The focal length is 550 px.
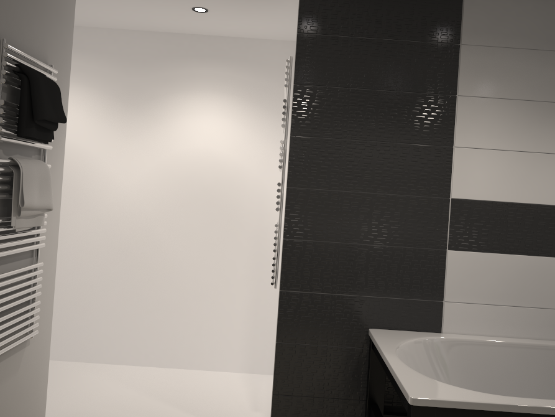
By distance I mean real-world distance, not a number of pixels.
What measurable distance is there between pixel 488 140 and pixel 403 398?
1.51 m

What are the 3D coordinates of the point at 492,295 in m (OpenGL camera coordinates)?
(1.17, -0.47, -2.98)

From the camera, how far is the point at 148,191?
419 cm

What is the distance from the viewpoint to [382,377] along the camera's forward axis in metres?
2.93

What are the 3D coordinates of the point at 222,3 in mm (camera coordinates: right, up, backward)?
(-346, 1282, -3408)

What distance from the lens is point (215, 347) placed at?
166 inches

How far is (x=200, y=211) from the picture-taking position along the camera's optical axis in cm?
419

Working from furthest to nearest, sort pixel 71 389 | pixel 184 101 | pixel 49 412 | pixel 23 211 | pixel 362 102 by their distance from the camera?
1. pixel 184 101
2. pixel 71 389
3. pixel 49 412
4. pixel 362 102
5. pixel 23 211

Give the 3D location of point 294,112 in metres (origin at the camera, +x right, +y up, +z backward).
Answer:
(0.09, 0.52, -2.97)

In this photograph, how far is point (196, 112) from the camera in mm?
4170

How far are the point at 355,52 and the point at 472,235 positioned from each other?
1176 mm

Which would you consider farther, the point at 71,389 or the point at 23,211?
the point at 71,389

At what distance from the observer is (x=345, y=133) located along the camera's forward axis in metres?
2.97

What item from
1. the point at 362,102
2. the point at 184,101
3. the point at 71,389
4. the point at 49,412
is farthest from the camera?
the point at 184,101

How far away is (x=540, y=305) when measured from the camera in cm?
298

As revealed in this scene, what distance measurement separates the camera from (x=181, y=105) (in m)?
4.17

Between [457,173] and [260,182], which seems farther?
[260,182]

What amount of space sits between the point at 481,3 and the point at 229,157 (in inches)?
80.9

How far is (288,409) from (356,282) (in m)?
0.77

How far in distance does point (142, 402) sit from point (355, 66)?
7.98 feet

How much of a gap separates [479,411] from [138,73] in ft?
10.8

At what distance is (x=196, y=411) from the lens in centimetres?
347

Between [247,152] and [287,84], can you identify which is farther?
[247,152]
